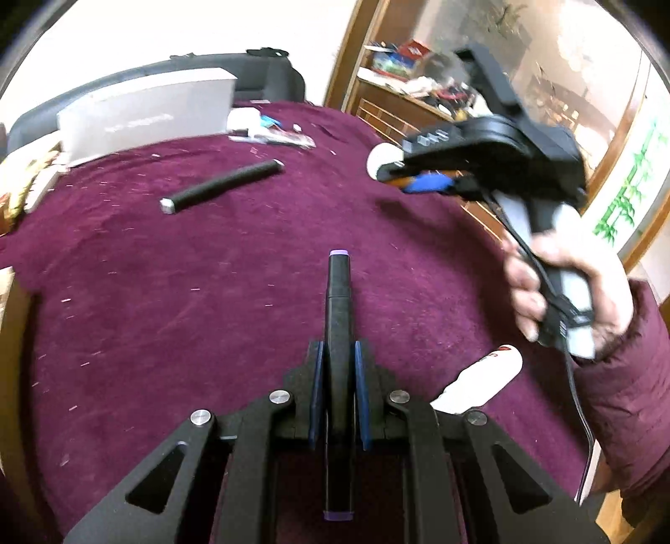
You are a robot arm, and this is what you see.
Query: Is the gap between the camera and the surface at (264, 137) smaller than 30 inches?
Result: yes
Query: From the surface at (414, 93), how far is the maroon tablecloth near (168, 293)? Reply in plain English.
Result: The estimated distance from the maroon tablecloth near (168, 293) to the surface at (414, 93) is 46.0 inches.
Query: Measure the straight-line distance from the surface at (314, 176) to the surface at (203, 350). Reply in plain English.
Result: Measured point to point, the surface at (314, 176) and the surface at (203, 350) are 9.5 inches apart.
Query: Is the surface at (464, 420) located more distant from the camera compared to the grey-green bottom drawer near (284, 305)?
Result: No grey-green bottom drawer in view, so I can't say.
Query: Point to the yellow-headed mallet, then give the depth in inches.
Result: I can't answer that: there isn't a yellow-headed mallet in the photo.
